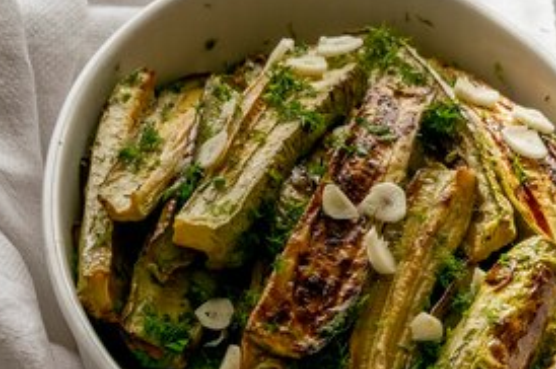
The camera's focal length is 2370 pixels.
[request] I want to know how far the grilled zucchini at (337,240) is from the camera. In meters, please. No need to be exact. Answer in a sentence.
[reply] The grilled zucchini at (337,240) is at a depth of 0.82 meters.
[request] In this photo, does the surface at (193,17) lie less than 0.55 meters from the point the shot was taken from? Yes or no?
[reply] no
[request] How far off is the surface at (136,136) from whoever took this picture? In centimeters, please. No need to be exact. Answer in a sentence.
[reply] Measured from the camera, the surface at (136,136) is 87 centimeters away.
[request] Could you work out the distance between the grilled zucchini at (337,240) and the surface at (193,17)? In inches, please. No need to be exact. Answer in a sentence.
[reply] A string stretched from the grilled zucchini at (337,240) to the surface at (193,17) would measure 6 inches.
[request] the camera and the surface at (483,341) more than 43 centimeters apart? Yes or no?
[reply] yes
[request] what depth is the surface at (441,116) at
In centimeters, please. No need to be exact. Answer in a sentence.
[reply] The surface at (441,116) has a depth from the camera of 86 centimeters.
